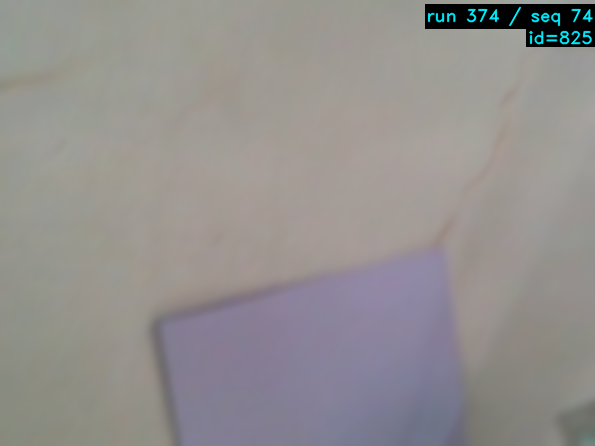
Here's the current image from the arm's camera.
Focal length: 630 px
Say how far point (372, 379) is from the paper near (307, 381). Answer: Looks like 0.9 in.
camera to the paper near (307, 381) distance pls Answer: Close to 6.6 in.
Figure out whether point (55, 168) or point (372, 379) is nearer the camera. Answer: Point (55, 168).
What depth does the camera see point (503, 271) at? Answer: Estimated at 8.4 in.
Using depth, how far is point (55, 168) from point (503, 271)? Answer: They're about 5.8 in apart.
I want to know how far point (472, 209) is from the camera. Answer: Somewhere near 8.1 in.
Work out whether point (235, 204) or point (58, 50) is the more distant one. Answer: Point (235, 204) is the farther one.
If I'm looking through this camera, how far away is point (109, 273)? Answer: Roughly 5.5 in from the viewpoint.
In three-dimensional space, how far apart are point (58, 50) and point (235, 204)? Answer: It's about 2.0 in.
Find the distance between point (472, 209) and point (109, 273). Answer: Close to 4.7 in.
